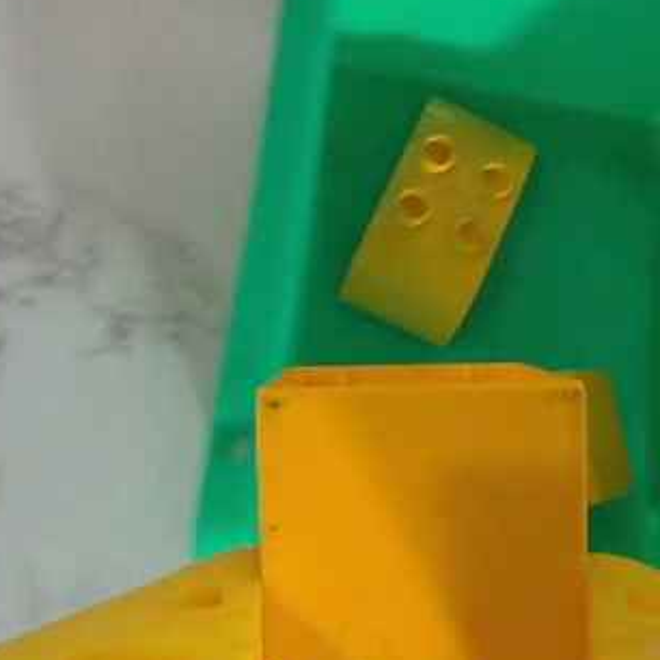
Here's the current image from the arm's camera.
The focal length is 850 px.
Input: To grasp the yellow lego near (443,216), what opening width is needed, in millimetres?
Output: Looks like 31 millimetres.
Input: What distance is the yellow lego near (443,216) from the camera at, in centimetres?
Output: Somewhere near 21.2 centimetres.
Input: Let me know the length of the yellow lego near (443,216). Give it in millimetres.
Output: I make the yellow lego near (443,216) about 57 millimetres.
